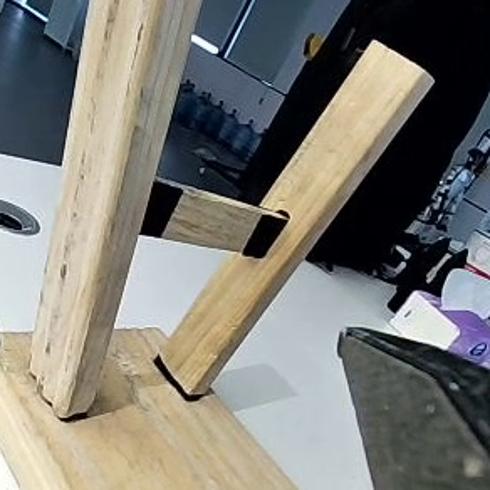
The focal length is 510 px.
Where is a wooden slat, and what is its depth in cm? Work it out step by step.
Pixel: (385, 88)
Opposite edges: (179, 385), (404, 59)
Size in pixels = √((404 − 179)² + (385 − 59)²) = 396 px
Physical size ≈ 22.0 cm
Distance = focal length × physical size ÷ size in pixels = 510 × 22.0 ÷ 396 = 28.3 cm
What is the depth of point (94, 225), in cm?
20.3
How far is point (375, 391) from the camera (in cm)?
8.4
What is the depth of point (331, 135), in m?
0.284
